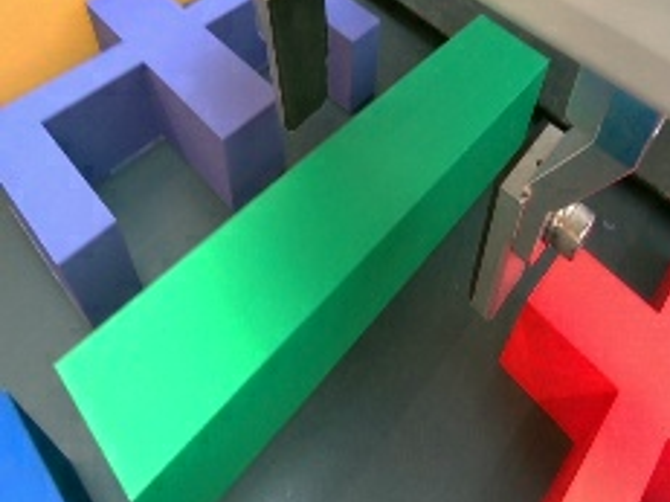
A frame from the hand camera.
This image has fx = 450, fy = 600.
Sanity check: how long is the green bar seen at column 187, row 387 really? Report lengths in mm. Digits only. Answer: 194
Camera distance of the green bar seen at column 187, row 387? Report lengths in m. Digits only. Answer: 0.115
